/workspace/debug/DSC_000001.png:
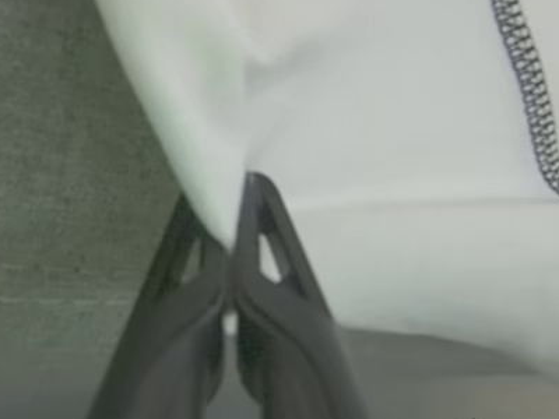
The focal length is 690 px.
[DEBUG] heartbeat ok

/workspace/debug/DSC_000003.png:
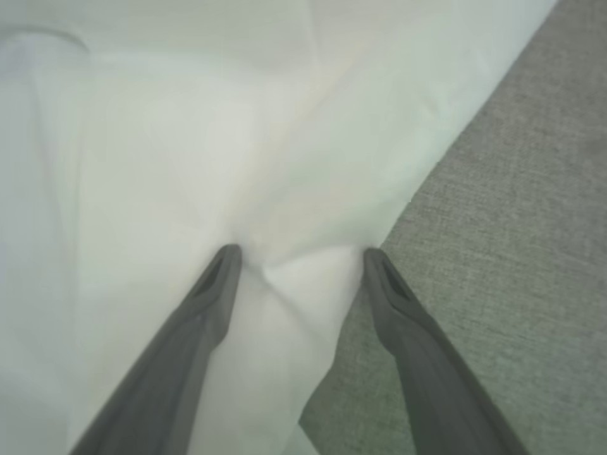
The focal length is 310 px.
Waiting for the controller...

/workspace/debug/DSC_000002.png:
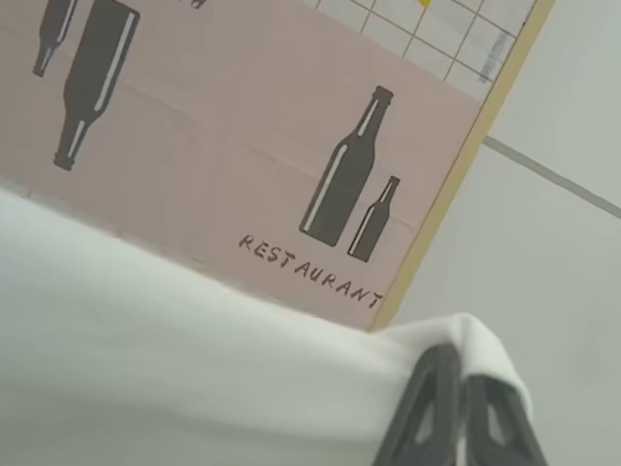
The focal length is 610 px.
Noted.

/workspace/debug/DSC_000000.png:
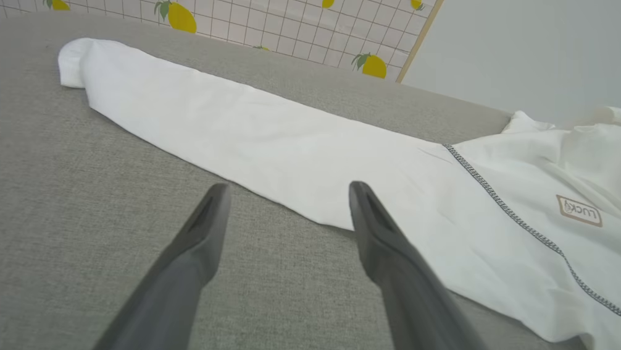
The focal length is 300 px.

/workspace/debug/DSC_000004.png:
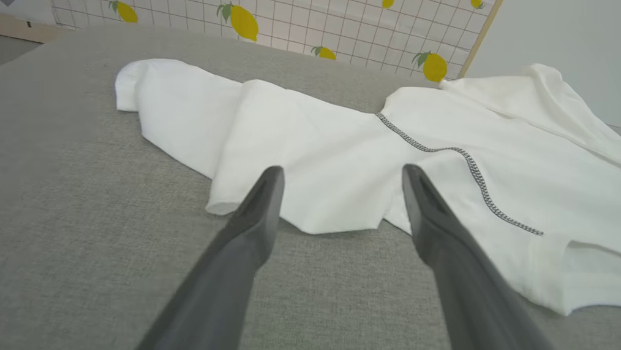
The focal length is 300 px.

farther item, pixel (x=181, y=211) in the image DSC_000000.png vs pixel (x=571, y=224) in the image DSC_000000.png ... pixel (x=571, y=224) in the image DSC_000000.png
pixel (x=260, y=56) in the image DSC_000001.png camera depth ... 108 mm
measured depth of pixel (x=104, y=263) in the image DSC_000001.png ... 125 mm
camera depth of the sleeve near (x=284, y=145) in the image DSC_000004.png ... 234 mm
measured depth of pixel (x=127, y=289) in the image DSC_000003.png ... 100 mm
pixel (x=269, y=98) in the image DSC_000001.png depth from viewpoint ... 115 mm
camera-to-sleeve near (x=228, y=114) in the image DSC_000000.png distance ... 244 mm
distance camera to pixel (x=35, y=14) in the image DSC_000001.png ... 105 mm
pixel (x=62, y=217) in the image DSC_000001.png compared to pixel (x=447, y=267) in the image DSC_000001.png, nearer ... pixel (x=62, y=217) in the image DSC_000001.png
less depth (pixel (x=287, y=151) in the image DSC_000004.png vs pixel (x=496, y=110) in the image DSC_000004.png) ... pixel (x=287, y=151) in the image DSC_000004.png
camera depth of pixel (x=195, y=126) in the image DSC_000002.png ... 713 mm
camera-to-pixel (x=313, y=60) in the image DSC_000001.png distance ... 121 mm
